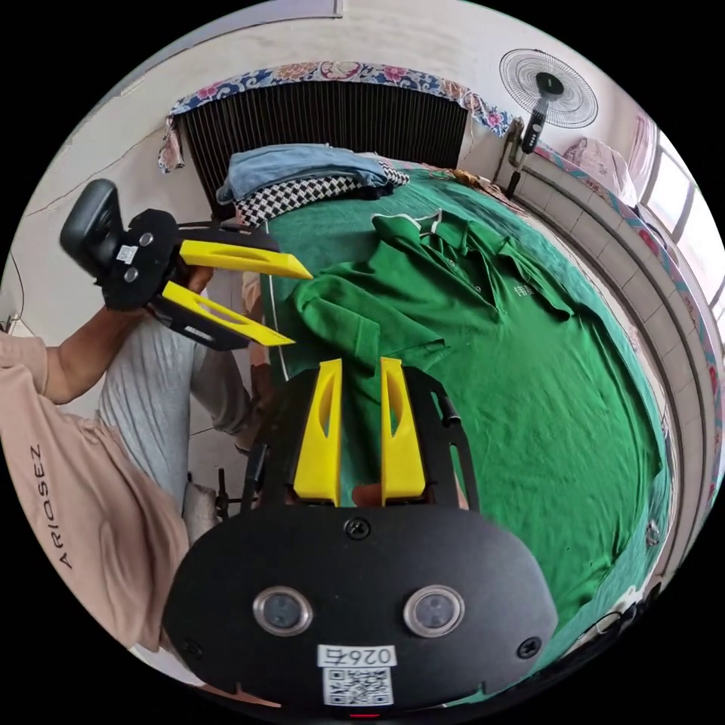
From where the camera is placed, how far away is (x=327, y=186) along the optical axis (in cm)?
43.7

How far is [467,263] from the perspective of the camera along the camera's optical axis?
0.35 meters

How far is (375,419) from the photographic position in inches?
8.69

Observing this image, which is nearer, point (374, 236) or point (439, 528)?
point (439, 528)

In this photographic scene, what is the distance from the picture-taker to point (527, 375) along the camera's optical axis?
25.9 centimetres

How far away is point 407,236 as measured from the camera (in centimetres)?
32.8

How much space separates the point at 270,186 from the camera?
1.297ft

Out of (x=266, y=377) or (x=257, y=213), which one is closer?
(x=266, y=377)

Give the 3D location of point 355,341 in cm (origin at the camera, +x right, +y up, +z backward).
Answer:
(-0.9, 2.9, -23.9)

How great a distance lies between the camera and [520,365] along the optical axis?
0.27m

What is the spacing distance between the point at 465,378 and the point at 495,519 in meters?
0.18

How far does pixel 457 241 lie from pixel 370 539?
50.6 cm

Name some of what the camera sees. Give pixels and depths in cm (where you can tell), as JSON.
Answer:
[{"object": "green short sleeve shirt", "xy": [467, 317], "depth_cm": 29.7}, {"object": "bed", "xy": [639, 521]}]

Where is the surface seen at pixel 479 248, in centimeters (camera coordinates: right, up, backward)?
(24.7, 25.1, -37.2)

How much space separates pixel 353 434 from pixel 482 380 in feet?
0.59

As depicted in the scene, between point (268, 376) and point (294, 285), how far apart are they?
148mm

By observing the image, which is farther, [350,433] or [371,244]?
[371,244]

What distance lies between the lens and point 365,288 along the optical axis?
0.29 metres
